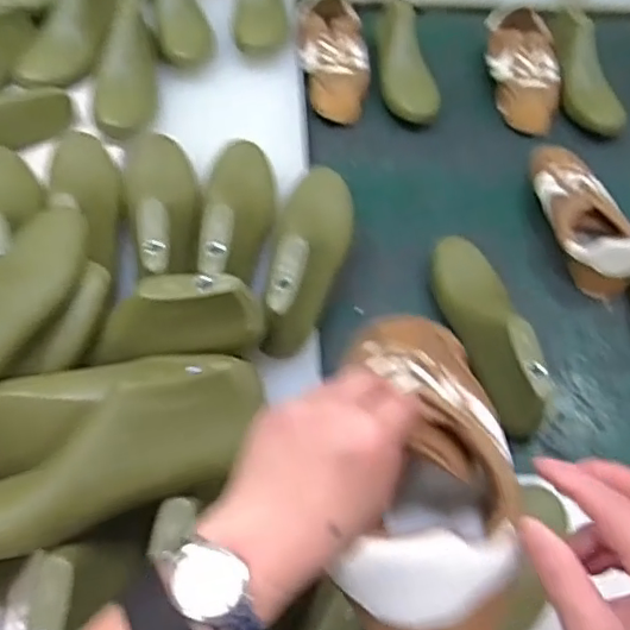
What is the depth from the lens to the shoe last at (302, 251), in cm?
70.0
